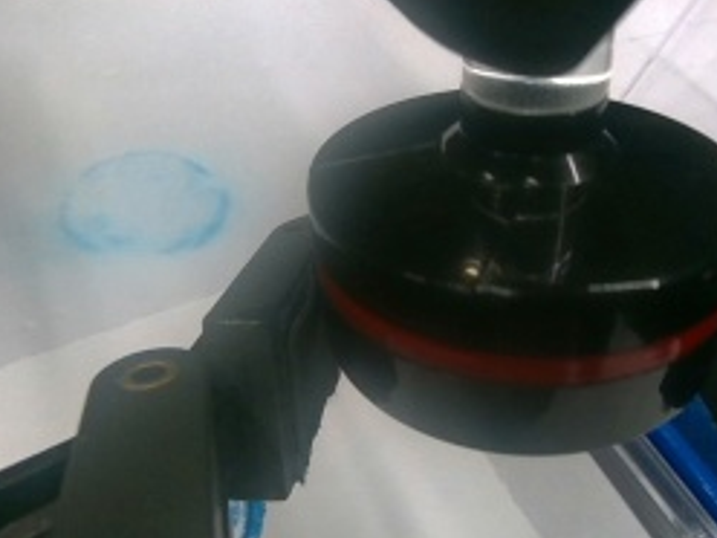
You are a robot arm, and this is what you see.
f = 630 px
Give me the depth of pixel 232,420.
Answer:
7.5 cm
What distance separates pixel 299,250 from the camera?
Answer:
9.0 cm
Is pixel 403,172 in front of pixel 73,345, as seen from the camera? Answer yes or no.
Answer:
Yes
